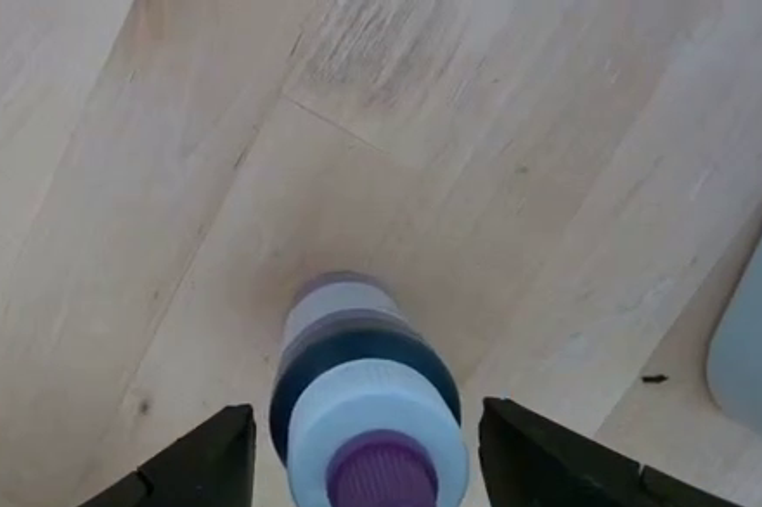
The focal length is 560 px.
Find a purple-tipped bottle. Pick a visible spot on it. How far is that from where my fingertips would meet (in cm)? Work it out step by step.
Where the fingertips would meet: pixel (363, 414), depth ≈ 11.0 cm
Purple-tipped bottle: pixel (366, 404), depth ≈ 8.5 cm
Forward = object depth − fingertip depth = 8.5 − 11.0 = -2.5 cm
Right of the fingertips ≈ -0.2 cm
Down from the fingertips ≈ -0.6 cm
Distance = √(forward² + right² + down²) = √((-2.5)² + (-0.2)² + (-0.6)²) = 2.6 cm
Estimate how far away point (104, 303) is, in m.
0.166
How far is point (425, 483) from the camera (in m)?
0.078
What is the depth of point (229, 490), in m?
0.084
